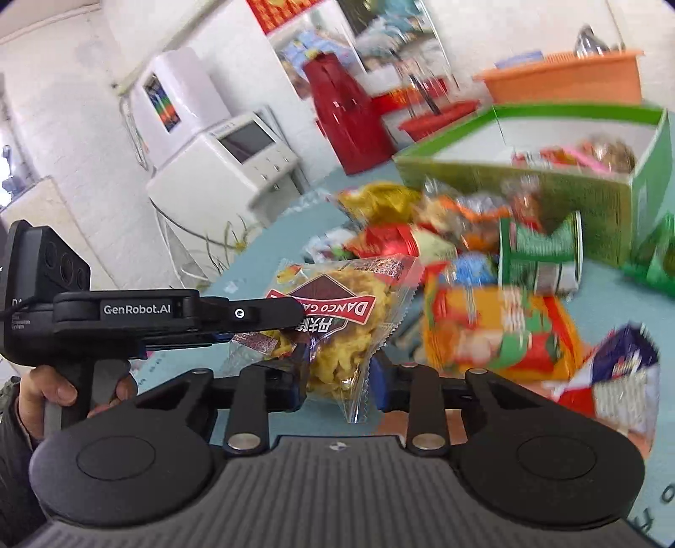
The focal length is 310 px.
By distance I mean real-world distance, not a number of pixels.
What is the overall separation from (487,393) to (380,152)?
65.9cm

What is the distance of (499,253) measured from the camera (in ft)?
0.678

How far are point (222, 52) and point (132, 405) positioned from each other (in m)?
1.000

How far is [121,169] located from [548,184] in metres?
1.191

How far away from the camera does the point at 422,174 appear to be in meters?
0.321

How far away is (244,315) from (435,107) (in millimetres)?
622

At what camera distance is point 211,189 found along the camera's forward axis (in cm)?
75.9

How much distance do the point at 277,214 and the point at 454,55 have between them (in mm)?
611

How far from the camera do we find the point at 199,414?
69 millimetres

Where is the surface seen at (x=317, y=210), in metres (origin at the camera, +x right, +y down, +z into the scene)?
(-0.043, -0.121, 0.584)

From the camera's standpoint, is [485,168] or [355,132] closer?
[485,168]

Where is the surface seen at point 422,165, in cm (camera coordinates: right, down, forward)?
(8.6, -11.6, 31.0)

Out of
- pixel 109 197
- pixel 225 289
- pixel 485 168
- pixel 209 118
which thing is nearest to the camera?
pixel 485 168

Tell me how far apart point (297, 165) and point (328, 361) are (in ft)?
2.797

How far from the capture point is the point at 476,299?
17.3 centimetres

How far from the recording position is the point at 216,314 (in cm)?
13.3

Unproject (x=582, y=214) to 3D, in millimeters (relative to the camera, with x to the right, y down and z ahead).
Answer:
(165, -41, 165)

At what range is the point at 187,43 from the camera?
716mm

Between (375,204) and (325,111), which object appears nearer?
(375,204)

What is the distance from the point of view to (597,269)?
0.169 m

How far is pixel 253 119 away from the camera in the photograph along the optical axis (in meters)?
0.794

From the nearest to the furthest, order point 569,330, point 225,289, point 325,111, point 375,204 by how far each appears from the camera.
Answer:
point 569,330 → point 375,204 → point 225,289 → point 325,111

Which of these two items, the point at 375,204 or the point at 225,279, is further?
the point at 225,279
